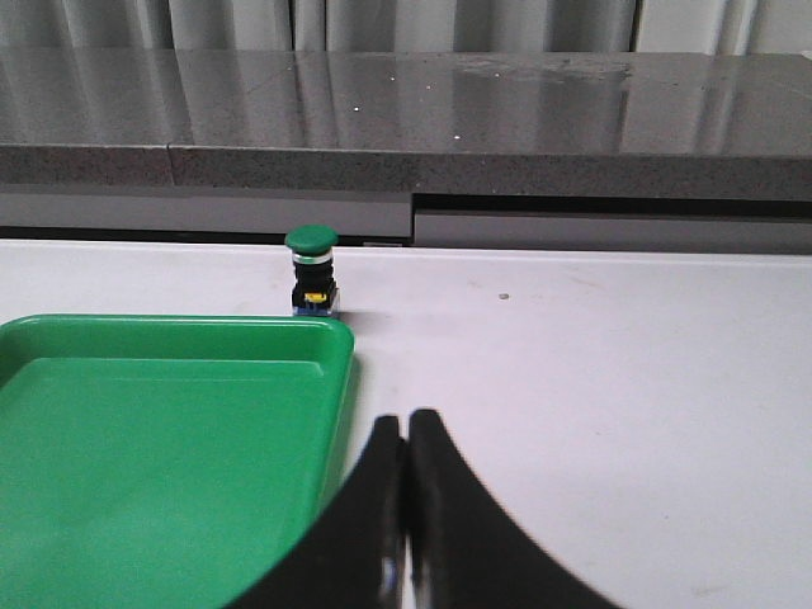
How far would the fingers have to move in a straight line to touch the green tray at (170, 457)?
Distance is 288 millimeters.

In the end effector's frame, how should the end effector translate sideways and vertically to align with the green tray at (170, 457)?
Shift 136 millimeters left and 146 millimeters down.

